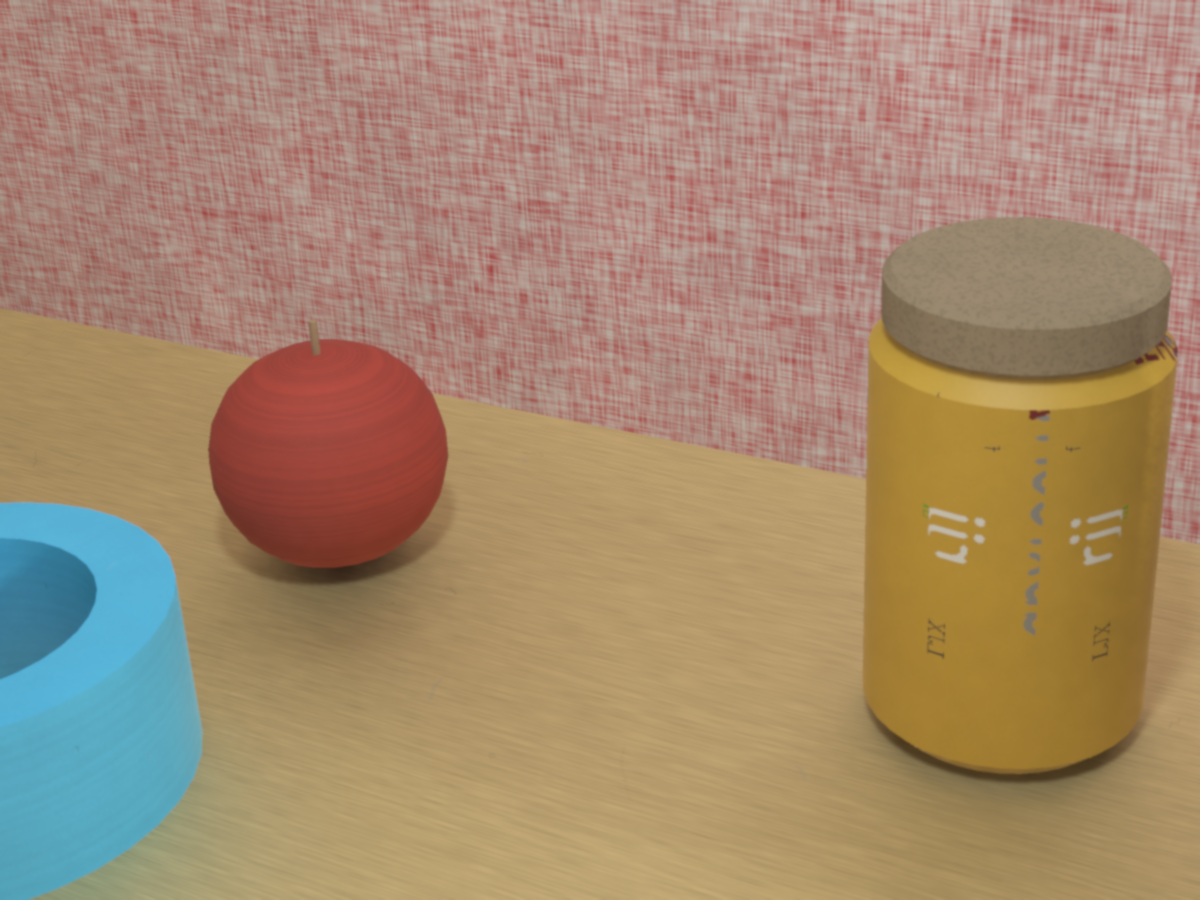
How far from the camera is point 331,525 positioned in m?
0.546

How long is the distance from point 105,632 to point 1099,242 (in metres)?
0.255

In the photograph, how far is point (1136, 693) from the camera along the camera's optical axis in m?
0.473

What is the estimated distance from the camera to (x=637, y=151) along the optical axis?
2.597 feet

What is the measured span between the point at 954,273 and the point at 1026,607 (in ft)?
0.260

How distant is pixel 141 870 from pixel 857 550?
23.1 cm

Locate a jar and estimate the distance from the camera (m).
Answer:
(1015, 489), 0.431 m

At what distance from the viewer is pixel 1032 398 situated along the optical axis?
16.61 inches

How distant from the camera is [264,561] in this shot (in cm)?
58.4

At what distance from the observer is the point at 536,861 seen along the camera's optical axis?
17.82 inches

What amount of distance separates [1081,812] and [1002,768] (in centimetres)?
2.1

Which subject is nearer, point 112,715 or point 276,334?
point 112,715

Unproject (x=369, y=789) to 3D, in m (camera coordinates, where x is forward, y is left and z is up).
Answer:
(0.480, 0.058, -0.085)

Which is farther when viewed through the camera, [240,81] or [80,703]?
[240,81]

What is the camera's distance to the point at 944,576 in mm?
448

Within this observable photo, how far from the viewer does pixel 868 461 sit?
1.527 feet

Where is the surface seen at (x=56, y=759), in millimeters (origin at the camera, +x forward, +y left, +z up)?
(440, 125, -71)

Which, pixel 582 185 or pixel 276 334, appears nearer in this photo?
pixel 582 185
